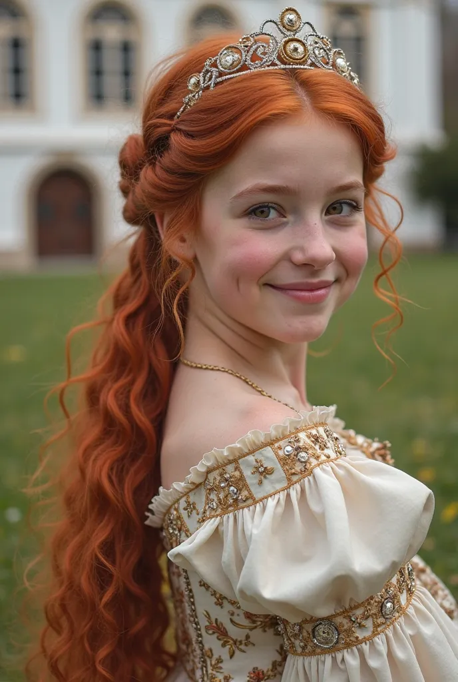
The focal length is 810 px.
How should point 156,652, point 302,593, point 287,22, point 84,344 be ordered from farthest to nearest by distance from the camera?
point 84,344
point 156,652
point 287,22
point 302,593

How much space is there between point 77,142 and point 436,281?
41.9ft

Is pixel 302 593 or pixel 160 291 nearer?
pixel 302 593

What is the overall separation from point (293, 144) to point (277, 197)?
10 centimetres

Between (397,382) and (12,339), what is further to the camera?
(12,339)

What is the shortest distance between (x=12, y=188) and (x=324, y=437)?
74.6 feet

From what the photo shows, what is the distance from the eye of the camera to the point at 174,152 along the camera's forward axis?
161 centimetres

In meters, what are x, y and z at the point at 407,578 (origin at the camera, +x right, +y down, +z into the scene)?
(0.34, 0.45, 1.55)

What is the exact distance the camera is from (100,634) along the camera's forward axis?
179 centimetres

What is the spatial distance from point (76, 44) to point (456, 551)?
2210 centimetres

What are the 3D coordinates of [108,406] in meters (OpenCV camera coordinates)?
(-0.27, 0.15, 1.83)

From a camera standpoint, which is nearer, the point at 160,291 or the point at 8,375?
the point at 160,291

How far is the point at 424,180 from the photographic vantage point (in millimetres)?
23484

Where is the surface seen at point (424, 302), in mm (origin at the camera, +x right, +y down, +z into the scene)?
(2640, -526, 10930)

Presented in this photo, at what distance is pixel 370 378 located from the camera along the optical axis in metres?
6.41

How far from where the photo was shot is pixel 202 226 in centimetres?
161

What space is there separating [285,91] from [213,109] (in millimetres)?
141

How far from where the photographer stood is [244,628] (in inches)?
61.2

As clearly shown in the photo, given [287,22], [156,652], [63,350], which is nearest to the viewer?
[287,22]

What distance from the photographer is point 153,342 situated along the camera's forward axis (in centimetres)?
188

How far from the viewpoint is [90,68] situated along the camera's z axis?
75.0ft

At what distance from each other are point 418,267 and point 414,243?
6860mm

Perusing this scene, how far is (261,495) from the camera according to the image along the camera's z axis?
1.41 m
